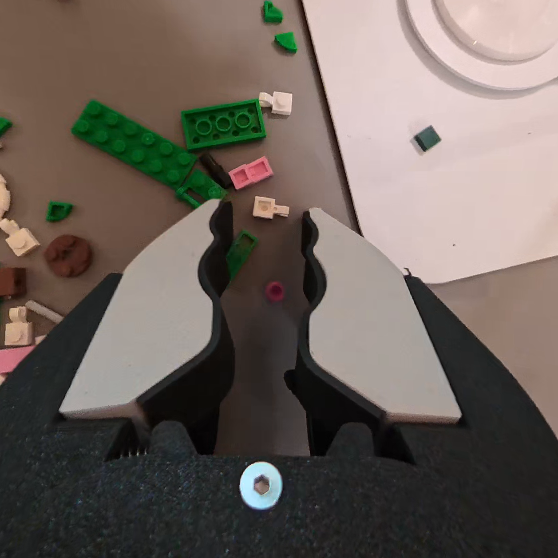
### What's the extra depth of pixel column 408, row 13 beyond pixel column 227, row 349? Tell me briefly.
Approximately 59 mm.

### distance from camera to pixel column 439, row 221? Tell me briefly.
About 149 mm.

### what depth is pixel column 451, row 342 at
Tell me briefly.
The depth is 79 mm.

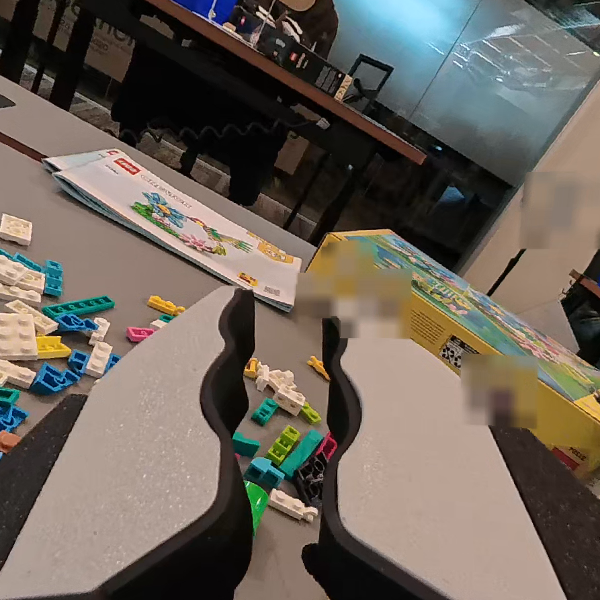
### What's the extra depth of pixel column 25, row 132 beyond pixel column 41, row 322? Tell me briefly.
Approximately 218 mm.

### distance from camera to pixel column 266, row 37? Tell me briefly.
About 1590 mm.

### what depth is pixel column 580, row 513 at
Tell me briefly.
The depth is 73 mm.

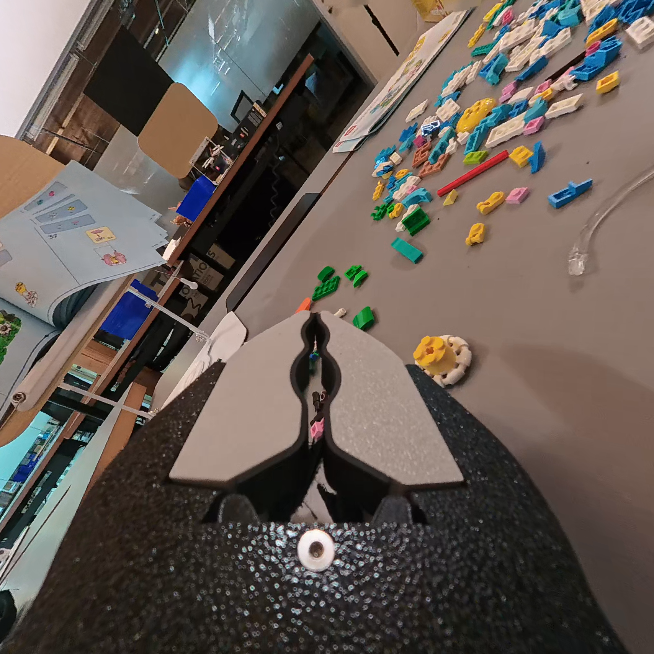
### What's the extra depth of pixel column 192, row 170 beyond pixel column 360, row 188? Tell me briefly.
Approximately 1120 mm.

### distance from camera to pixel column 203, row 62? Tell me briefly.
About 3117 mm.

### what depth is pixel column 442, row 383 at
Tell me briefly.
The depth is 145 mm.

